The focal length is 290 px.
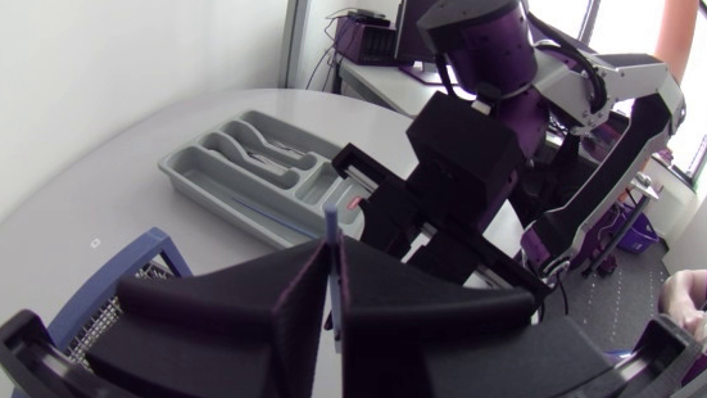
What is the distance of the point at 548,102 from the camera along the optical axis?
15.4cm

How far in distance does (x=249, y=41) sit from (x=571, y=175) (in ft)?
4.248

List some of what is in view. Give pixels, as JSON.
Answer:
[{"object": "drawer organizer", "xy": [243, 168]}]

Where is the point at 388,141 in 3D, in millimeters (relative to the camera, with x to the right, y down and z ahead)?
(92, -149, 752)

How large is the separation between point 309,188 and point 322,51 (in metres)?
1.244

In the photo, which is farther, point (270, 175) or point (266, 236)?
point (270, 175)

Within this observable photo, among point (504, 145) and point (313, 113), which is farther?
point (313, 113)

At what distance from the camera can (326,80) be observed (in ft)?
4.851

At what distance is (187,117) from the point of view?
25.97 inches

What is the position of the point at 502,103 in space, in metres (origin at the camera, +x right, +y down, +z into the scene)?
(0.093, -0.057, 0.157)

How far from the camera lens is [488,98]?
145 millimetres

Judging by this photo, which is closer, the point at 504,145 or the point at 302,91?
the point at 504,145

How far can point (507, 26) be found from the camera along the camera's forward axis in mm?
123

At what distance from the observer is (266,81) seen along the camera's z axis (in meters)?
1.167

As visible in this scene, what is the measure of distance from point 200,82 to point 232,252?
26.33 inches

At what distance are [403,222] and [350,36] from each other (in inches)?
50.30

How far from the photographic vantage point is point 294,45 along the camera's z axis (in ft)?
2.696

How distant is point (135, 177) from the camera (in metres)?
0.466
